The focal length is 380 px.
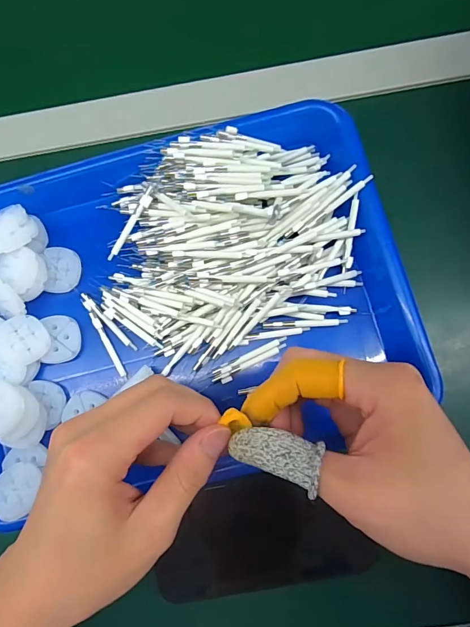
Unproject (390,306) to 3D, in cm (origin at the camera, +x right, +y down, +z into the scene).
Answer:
(10.8, -0.4, 27.8)

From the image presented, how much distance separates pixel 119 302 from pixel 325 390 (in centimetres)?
15.9

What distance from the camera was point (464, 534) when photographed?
0.16 meters

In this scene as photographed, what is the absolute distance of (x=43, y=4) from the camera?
63.7 cm

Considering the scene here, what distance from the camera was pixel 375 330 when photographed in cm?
28.9

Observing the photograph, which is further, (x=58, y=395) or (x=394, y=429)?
(x=58, y=395)

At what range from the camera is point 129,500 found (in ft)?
0.56

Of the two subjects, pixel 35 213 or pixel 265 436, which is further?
pixel 35 213

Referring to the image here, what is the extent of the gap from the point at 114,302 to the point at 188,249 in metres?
0.07

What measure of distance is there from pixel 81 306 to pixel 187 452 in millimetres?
153

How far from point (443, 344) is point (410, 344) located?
4.0cm

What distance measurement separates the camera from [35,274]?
26.0 cm

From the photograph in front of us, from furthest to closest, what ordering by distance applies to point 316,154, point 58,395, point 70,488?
point 316,154 > point 58,395 > point 70,488

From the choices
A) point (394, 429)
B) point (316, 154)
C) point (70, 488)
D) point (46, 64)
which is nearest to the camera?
point (70, 488)

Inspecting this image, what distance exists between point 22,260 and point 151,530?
0.662 ft

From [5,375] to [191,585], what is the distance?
0.35 meters

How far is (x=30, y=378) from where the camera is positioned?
0.26 meters

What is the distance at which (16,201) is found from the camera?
0.28m

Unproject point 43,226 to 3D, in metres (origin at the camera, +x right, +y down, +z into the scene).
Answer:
(-0.151, -0.067, 0.289)

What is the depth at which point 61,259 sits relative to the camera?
0.28 metres

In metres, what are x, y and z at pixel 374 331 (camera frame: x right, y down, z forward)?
(0.102, 0.014, 0.290)

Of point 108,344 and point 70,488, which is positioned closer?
point 70,488

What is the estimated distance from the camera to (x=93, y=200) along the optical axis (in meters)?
0.29
